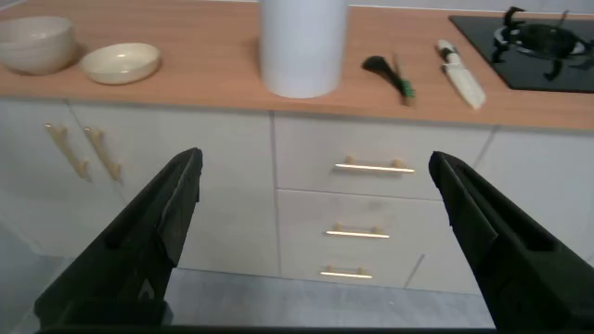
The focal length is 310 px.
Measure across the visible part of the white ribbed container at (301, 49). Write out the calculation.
Real span: about 14.2 cm
Edges: (260, 49), (343, 49)
Span in pixels = 343 - 260 = 83 px
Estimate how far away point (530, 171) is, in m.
0.595
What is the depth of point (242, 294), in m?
1.050
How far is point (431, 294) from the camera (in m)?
1.052
